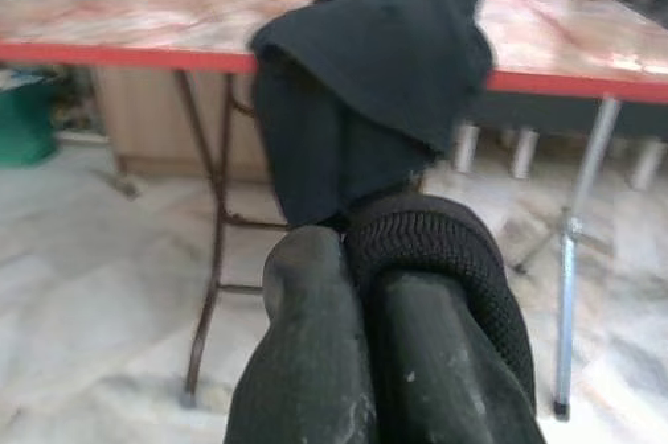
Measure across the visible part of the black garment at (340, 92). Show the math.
Actual size: about 22.9 cm
Endpoints: (263, 137), (472, 18)
Size in the image = sqrt((472 - 263)^2 + (137 - 18)^2) = 241 px
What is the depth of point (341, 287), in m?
0.07
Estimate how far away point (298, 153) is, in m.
0.49
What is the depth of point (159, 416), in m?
0.97
